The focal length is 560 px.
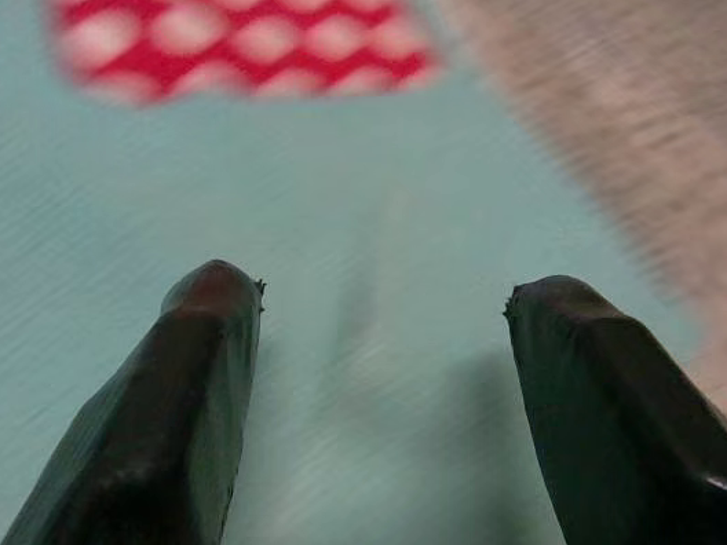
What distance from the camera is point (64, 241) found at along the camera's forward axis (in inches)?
4.30

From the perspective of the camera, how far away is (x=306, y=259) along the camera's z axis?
12.4 centimetres

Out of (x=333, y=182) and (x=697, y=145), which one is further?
(x=697, y=145)

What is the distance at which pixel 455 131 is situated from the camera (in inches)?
6.82

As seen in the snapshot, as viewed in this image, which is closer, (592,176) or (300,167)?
(300,167)

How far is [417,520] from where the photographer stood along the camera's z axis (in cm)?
10.2

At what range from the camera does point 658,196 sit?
0.195 meters

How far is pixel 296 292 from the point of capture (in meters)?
0.118

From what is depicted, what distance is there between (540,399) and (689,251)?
119mm

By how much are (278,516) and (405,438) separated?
0.092ft

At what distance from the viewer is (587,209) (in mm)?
171

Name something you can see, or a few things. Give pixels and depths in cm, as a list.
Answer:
- red dotted square [229,10]: 17.0 cm

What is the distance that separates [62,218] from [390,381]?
0.075 m

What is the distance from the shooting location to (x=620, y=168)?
19.8cm

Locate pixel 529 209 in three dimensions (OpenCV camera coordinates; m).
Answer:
(0.047, -0.018, 0.160)

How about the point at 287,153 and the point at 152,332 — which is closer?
the point at 152,332

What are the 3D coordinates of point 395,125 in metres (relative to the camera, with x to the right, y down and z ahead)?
(0.009, -0.043, 0.165)

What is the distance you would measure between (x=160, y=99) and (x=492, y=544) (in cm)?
12.5
